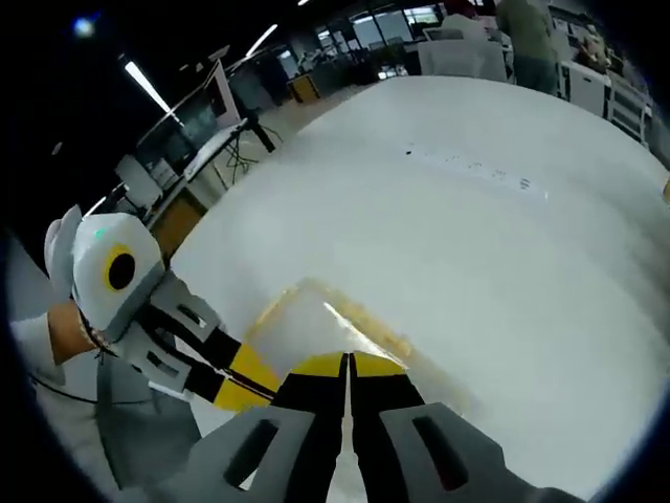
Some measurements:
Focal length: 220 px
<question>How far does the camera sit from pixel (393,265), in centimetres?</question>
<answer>24.8cm.</answer>
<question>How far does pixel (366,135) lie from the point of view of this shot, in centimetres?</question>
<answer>46.2cm.</answer>
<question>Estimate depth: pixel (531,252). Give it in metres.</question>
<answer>0.181m.</answer>
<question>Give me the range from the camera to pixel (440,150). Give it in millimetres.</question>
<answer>334mm.</answer>
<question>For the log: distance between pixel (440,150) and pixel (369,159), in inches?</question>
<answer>5.4in.</answer>
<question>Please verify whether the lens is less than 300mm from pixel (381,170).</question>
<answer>Nope.</answer>
